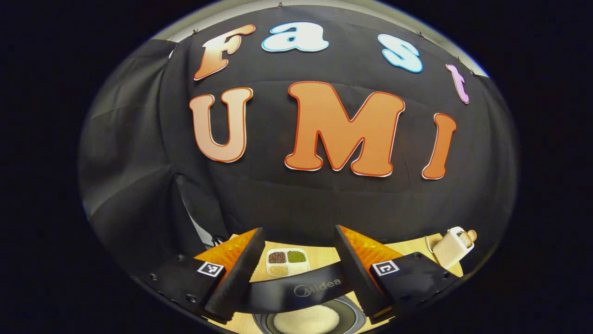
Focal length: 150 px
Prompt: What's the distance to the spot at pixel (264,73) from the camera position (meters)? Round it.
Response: 0.37 m

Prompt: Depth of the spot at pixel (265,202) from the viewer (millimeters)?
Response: 569 mm

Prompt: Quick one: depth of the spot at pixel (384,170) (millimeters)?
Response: 439 mm

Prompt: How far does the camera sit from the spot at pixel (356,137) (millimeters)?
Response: 411 mm

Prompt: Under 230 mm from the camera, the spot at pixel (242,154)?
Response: No

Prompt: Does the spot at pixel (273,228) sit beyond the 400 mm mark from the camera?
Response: Yes

